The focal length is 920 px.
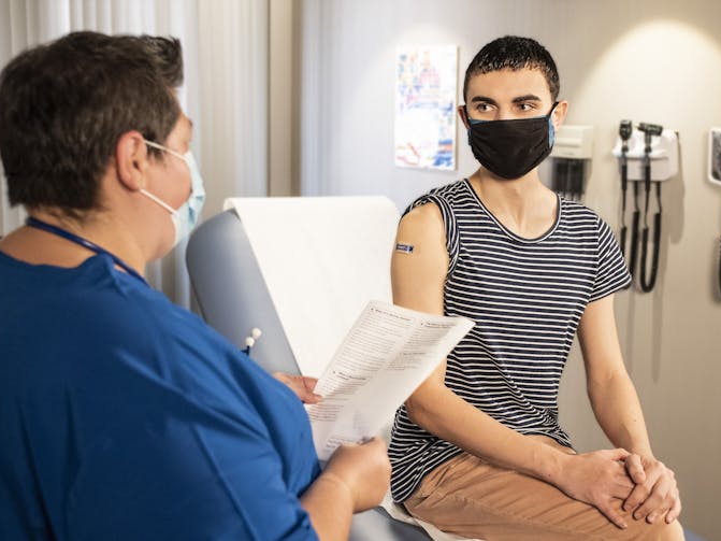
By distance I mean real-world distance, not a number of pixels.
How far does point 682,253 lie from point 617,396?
38.3 inches

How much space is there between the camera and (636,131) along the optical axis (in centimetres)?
256

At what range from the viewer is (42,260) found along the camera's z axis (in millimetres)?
869

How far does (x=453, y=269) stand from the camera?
5.29 feet

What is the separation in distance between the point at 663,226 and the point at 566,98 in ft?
1.66

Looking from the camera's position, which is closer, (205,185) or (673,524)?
(673,524)

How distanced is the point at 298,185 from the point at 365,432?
2767 mm

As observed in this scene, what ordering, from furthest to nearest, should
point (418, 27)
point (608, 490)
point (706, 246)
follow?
point (418, 27), point (706, 246), point (608, 490)

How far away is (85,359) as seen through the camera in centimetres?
82

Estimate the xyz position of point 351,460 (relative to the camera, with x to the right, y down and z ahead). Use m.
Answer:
(-0.01, 0.22, 1.09)

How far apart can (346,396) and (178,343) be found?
0.40m

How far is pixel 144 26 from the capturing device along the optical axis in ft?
10.5

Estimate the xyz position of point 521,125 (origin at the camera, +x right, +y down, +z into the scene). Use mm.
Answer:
(285, -257, 1643)

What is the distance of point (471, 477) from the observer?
60.6 inches

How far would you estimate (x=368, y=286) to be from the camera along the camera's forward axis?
7.56 feet

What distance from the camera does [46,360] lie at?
2.67 feet

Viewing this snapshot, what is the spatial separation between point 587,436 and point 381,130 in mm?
1386

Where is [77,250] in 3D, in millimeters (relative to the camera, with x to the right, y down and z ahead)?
(-270, -19, 878)

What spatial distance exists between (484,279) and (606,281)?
258 millimetres

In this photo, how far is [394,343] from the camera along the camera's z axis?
118cm

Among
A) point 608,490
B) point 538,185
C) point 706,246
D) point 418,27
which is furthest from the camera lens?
point 418,27

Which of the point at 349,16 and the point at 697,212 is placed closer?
the point at 697,212

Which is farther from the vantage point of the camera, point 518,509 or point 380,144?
point 380,144
